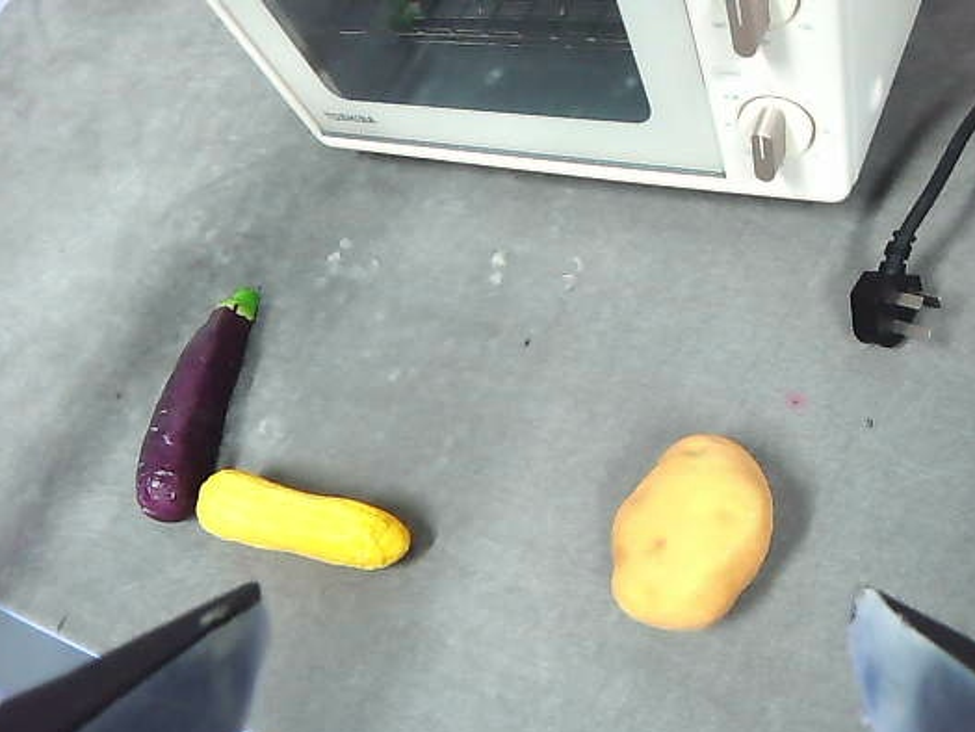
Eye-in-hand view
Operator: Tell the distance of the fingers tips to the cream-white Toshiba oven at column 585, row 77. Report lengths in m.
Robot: around 0.359 metres
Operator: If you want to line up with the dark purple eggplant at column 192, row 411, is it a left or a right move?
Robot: left
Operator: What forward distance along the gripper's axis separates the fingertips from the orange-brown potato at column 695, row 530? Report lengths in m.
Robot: around 0.200 metres
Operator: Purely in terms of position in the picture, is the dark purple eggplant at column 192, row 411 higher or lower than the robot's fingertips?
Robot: higher
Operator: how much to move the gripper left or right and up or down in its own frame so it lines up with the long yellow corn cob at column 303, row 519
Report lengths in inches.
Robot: 5.4 inches left, then 5.0 inches down
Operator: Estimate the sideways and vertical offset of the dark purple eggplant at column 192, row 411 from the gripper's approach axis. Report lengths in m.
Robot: 0.225 metres left, then 0.095 metres down
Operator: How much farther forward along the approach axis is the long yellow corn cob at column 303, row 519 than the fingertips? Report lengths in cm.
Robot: around 28.5 centimetres
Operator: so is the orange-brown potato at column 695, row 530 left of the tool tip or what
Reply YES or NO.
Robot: NO
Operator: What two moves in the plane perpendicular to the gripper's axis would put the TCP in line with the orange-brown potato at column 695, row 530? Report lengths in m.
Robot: 0.057 metres right, then 0.090 metres down
